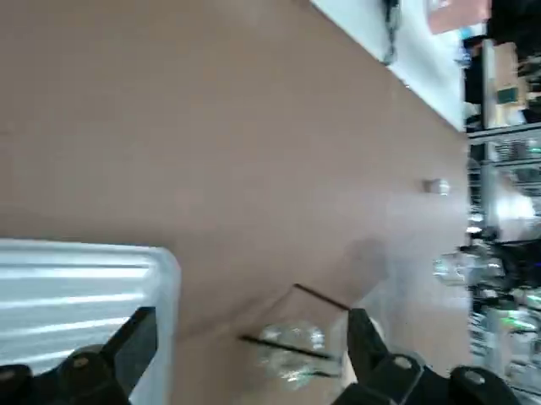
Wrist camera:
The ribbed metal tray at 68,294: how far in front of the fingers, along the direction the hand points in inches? 3.6
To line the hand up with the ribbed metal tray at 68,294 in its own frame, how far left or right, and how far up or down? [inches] 6.0 left, 1.2 down
